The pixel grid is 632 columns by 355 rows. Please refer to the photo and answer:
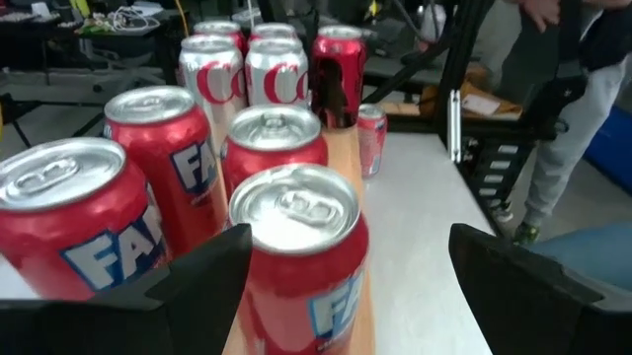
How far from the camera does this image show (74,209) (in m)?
0.132

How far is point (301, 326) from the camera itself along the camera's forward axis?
13.0cm

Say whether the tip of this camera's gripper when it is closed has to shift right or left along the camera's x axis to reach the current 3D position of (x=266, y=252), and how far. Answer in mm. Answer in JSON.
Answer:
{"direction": "left", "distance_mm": 29}

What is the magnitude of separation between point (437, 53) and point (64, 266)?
71.4 cm

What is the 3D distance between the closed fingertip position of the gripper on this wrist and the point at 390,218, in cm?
43.1

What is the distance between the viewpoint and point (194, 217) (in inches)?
9.04

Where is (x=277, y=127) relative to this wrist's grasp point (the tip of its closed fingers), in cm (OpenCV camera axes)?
(-3.4, -5.0, 7.4)

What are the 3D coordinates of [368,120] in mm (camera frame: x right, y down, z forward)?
(85, -103, 544)

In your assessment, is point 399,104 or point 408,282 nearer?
point 408,282

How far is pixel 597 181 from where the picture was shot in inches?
89.13

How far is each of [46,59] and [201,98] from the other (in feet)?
13.946

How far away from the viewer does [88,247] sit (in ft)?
0.450

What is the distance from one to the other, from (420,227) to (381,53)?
802 mm

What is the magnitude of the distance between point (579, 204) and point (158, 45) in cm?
302.4

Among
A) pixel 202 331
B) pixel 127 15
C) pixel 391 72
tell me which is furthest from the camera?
pixel 127 15

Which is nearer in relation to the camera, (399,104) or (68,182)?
(68,182)

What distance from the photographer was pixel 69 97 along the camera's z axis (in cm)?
302.4

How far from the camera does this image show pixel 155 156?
19.0 cm

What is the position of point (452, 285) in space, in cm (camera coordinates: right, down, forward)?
(17.9, 14.0, 42.7)

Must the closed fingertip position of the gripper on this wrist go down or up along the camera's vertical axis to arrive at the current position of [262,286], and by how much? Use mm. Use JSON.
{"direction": "down", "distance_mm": 21}

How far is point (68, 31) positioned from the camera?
6.033 feet

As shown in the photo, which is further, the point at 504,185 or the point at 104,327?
the point at 504,185

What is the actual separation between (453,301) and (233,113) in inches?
13.94

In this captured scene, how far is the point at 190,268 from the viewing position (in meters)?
0.073

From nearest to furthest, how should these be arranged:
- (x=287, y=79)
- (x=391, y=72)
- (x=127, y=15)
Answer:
(x=287, y=79) → (x=391, y=72) → (x=127, y=15)

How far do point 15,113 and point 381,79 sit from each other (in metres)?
3.302

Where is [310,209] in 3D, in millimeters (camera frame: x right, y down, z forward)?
(-3, 12, 130)
